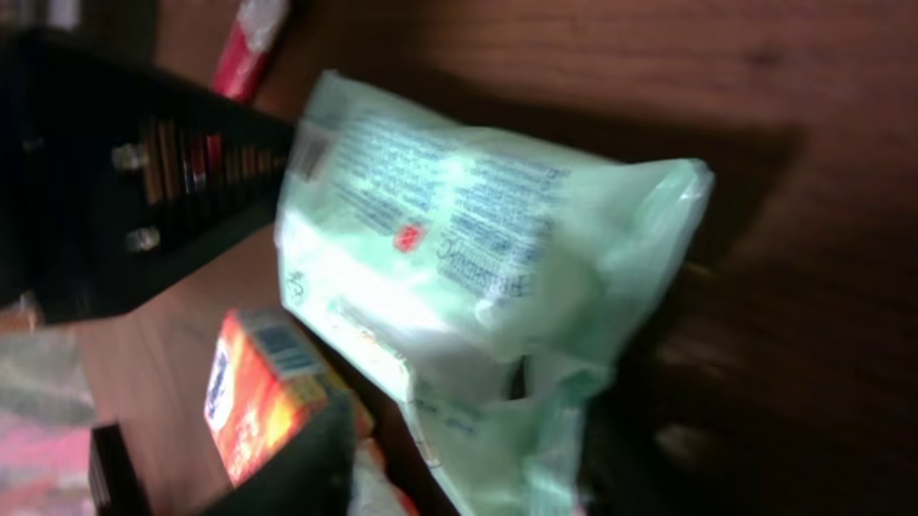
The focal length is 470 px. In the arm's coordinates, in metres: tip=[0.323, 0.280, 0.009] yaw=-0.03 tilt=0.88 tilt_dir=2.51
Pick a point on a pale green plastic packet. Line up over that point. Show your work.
Pale green plastic packet: pixel (482, 244)
Spot straight below the gripper: (453, 426)
Offset right in the image ≈ 0.011 m
Offset up in the image ≈ 0.036 m
Image right, in the arm's axes = (cos(yaw), sin(yaw)) = (cos(-0.03), sin(-0.03)) = (1.000, -0.030)
Image up, in the arm's axes = (-sin(yaw), cos(yaw)) = (0.030, 1.000)
Move = offset right * image right + offset up * image up = 0.011 * (1.000, -0.030) + 0.036 * (0.030, 1.000) = (0.012, 0.036) m
New position = tip + move = (0.323, 0.280) + (0.012, 0.036) = (0.335, 0.316) m
Length of the move = sqrt(0.012^2 + 0.036^2) = 0.038 m
Lined up before the move (within 0.02 m)? 0.038 >= 0.02, so no
